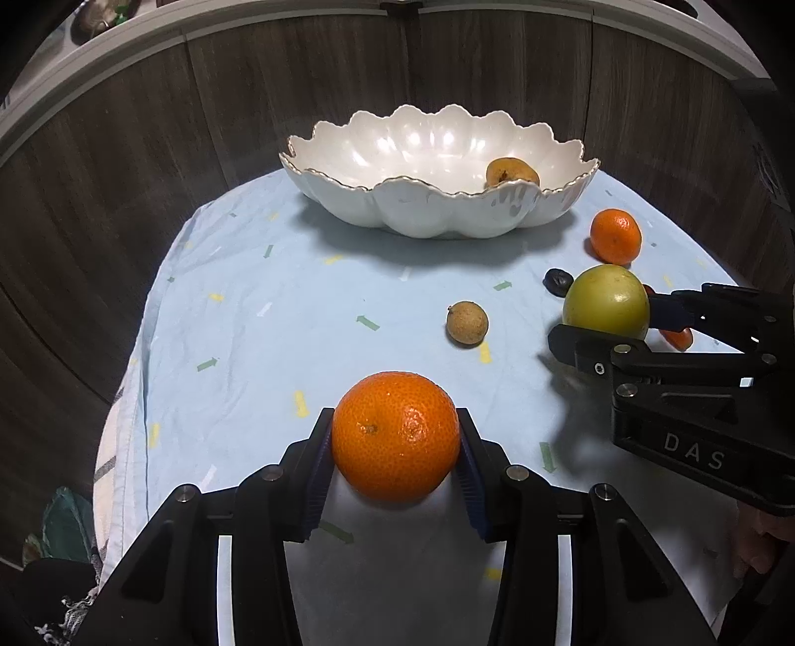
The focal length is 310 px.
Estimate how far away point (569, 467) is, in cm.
11.0
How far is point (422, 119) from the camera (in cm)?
31.4
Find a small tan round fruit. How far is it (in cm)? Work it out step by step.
Pixel: (467, 321)
Endpoints: (467, 301), (467, 344)
Size in the image = 344 - 301 = 43 px
True size: about 2.2 cm
Distance from the camera = focal length * true size / size in the image = 310 * 2.2 / 43 = 15.9 cm
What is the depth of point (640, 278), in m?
0.181
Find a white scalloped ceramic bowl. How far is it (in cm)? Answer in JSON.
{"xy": [373, 158], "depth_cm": 30.8}
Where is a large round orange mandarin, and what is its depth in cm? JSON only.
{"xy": [396, 443], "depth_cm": 8.7}
